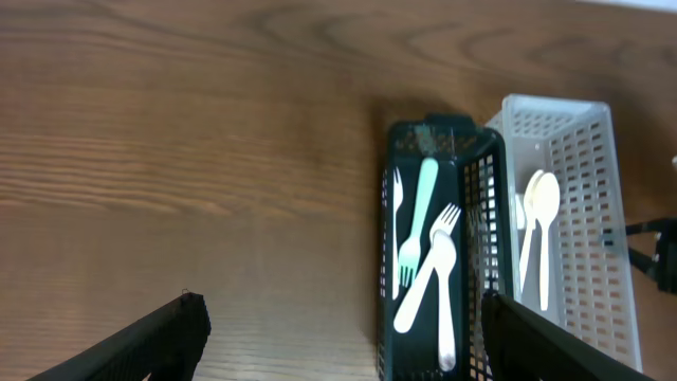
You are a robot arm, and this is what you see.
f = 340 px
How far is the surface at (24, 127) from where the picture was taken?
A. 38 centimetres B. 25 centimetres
A
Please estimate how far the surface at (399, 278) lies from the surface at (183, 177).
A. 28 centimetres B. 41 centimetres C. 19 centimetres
A
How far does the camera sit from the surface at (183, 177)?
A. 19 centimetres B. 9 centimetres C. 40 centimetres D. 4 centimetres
C
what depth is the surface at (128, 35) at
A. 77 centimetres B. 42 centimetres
B
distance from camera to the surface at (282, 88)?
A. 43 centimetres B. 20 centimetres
A
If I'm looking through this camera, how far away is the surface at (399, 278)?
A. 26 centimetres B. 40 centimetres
B
